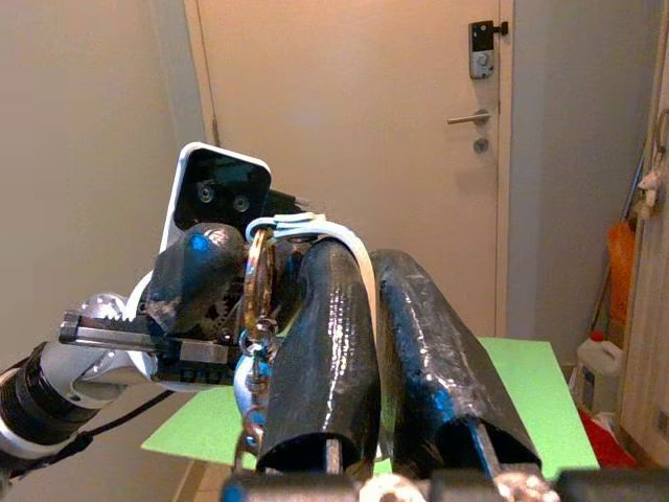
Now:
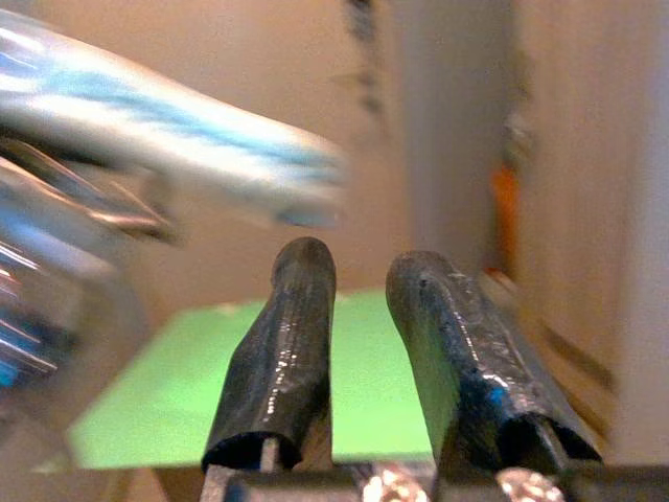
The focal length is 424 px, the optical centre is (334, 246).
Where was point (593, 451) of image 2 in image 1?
on the gripper
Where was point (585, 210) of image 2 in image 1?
out of view
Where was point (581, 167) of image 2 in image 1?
out of view
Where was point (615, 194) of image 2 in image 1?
out of view
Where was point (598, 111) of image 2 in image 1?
out of view
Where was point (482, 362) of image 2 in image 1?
on the gripper
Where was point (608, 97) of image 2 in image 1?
out of view
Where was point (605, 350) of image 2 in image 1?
out of view
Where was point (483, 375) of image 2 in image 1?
on the gripper
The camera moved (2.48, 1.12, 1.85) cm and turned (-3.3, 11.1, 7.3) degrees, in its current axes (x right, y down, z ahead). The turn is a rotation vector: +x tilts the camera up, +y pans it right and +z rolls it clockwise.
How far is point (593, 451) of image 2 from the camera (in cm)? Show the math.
Same point in image 1: it moves with the camera, so can't triangulate
Depth by eye ≈ 6.4 cm
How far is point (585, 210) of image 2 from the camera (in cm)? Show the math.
Same point in image 1: out of view, so can't triangulate
Depth by eye ≈ 86.2 cm
